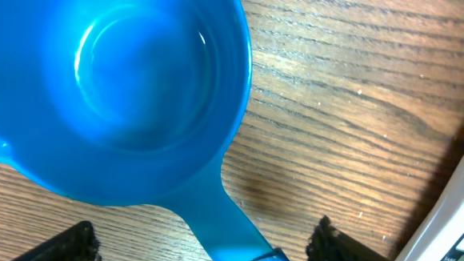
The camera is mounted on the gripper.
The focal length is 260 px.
To center on the small blue scoop at 104,83, the arm must translate left.
With respect to the gripper tips, the lateral displacement of the white scale at 430,256 is 108 mm right.
In the gripper's forward direction, the gap from the tips to the small blue scoop at 104,83 measures 48 mm.
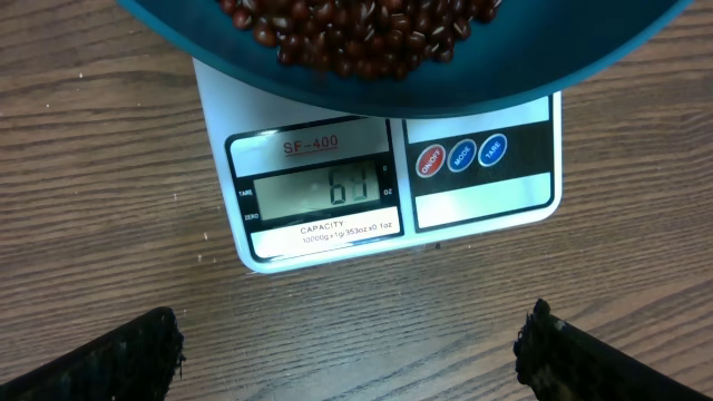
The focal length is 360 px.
To center on the blue bowl at 553,40, the arm must translate right.
With respect to the gripper tips, the lateral displacement of the scale at 348,185 is 3 mm left.
In the gripper's forward direction, the gap from the tips to the blue bowl at 553,40 measures 42 mm.
